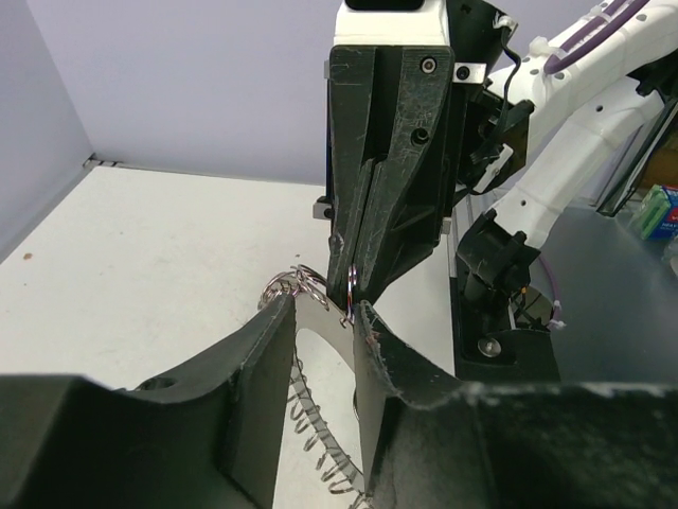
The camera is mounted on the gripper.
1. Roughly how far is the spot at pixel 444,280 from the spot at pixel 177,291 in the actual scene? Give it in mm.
402 millimetres.
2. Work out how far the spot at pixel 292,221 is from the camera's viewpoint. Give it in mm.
727 millimetres.
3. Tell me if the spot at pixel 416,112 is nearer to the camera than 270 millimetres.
Yes.
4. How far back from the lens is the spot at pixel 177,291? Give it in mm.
615 millimetres.
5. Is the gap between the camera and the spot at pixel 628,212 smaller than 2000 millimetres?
Yes.
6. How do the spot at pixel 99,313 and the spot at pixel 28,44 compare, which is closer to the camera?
The spot at pixel 99,313.
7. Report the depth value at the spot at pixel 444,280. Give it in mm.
639 millimetres.
